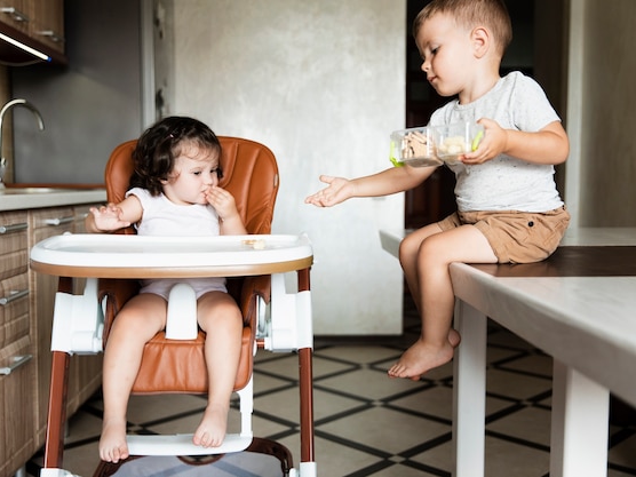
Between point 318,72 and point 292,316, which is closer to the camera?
point 292,316

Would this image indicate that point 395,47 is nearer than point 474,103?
No

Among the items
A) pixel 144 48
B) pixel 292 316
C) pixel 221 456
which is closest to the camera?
pixel 292 316

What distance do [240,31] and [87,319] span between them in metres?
2.58

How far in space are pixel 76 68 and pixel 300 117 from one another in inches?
46.2

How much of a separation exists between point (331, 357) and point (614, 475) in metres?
1.76

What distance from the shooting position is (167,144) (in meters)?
1.87

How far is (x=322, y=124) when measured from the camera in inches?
154

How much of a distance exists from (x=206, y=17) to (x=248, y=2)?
0.79ft

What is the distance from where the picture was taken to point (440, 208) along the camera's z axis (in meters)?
7.64

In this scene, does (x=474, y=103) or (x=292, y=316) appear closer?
(x=474, y=103)

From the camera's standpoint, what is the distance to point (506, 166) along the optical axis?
142 cm

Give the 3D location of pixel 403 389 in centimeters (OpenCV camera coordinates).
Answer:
(37, 66, 315)

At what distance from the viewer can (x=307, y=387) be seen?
5.45ft

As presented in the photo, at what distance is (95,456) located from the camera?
94.3 inches

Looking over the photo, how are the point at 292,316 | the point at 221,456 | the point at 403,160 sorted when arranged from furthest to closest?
the point at 221,456 > the point at 292,316 > the point at 403,160

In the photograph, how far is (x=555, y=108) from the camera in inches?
180

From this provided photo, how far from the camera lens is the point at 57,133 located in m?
3.41

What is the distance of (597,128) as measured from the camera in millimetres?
3615

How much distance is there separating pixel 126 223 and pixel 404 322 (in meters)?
3.13

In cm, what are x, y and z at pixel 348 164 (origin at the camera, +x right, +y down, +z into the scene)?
(16, -40, 393)

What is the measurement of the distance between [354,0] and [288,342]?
8.78 feet

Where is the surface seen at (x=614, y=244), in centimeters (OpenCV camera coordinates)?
(66, 1, 161)
